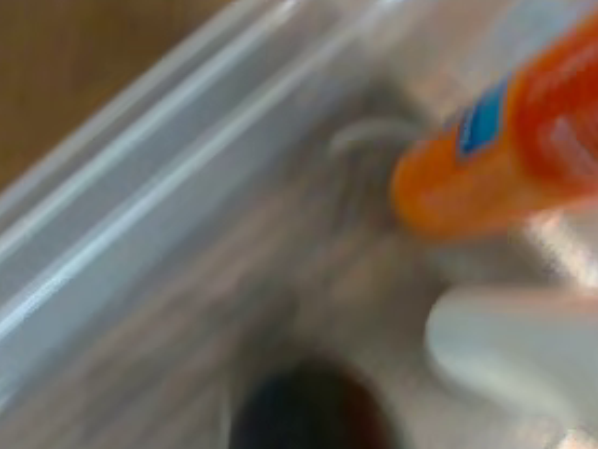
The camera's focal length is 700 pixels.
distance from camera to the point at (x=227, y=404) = 18.2cm
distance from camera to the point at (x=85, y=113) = 18.6cm
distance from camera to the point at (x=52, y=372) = 17.9cm
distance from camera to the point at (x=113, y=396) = 18.0cm
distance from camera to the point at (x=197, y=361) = 18.3cm
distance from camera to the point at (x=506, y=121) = 11.8cm
